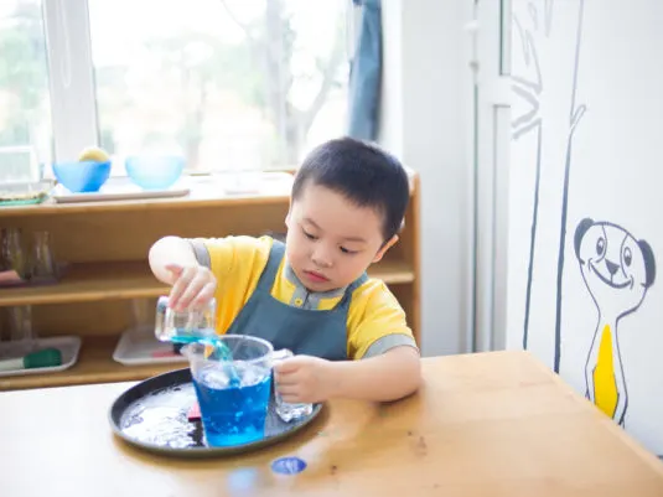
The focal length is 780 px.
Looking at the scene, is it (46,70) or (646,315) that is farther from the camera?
(46,70)

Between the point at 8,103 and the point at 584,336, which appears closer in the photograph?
the point at 584,336

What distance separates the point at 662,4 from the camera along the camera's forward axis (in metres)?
1.10

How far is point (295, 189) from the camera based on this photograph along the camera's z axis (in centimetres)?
118

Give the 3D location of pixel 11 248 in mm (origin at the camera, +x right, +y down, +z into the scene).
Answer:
(-981, 0, 2418)

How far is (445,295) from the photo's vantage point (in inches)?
106

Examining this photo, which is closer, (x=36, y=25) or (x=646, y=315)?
(x=646, y=315)

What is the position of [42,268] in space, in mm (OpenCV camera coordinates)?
(-888, 61, 2422)

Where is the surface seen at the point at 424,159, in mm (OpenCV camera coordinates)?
(310, -298, 2602)

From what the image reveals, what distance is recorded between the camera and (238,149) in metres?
2.80

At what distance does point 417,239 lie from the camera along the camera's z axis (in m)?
2.33

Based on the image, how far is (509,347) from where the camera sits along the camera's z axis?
1.72 meters

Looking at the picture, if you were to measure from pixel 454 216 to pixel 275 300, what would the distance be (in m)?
1.48

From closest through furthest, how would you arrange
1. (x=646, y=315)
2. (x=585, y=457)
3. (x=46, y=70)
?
1. (x=585, y=457)
2. (x=646, y=315)
3. (x=46, y=70)

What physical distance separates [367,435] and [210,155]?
2.06 m

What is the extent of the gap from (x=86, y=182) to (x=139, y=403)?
147 cm

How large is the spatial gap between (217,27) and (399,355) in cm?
200

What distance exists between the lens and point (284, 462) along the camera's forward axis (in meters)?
0.85

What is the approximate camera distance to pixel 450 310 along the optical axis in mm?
2690

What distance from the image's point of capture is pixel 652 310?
45.1 inches

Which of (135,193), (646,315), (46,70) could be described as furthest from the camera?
(46,70)

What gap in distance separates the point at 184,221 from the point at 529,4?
144cm

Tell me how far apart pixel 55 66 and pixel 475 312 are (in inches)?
65.3
